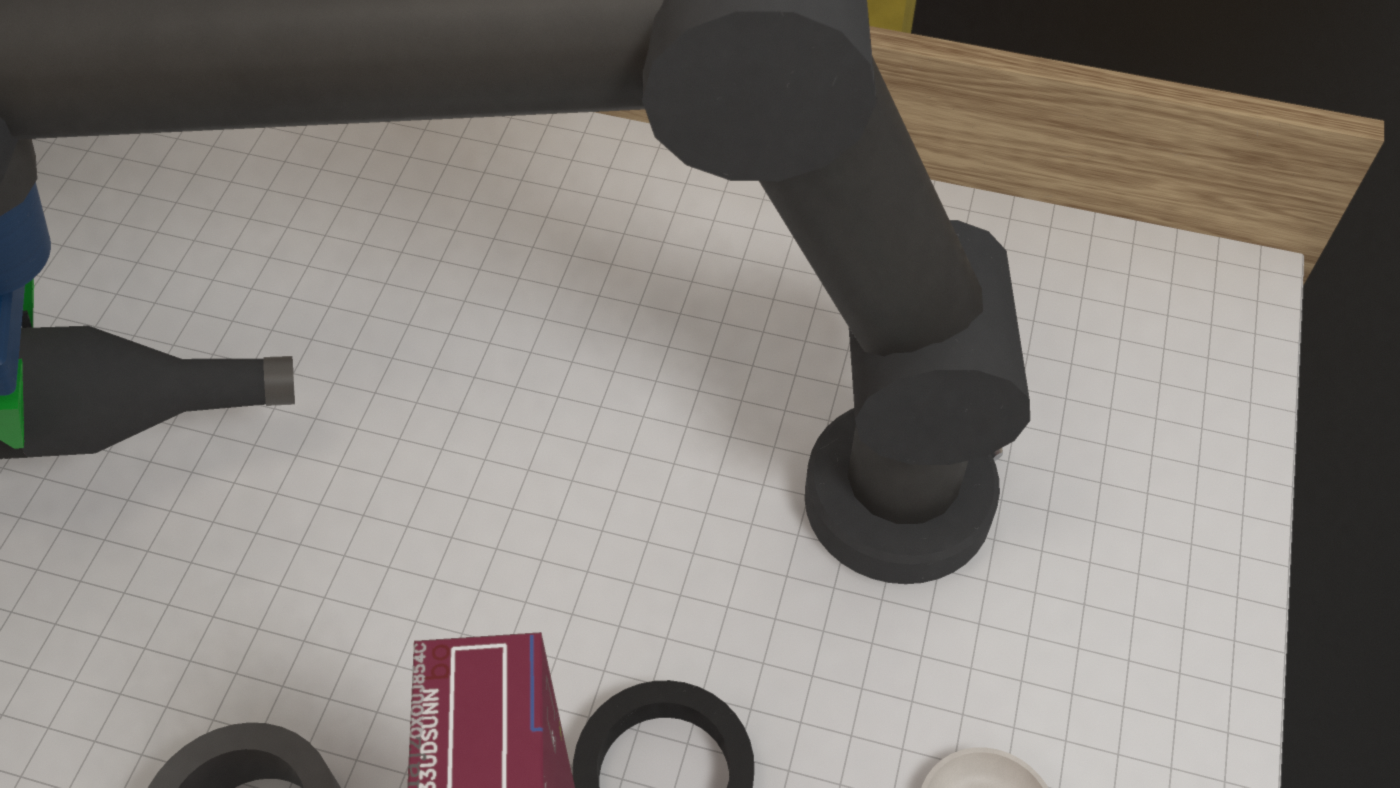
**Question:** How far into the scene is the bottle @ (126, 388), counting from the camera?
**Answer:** It's roughly 81.5 cm from the lens.

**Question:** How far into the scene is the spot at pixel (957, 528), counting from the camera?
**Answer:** It's roughly 87.8 cm from the lens.

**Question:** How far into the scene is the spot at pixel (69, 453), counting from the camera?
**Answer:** It's roughly 82.5 cm from the lens.

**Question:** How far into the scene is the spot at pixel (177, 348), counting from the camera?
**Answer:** It's roughly 100.0 cm from the lens.

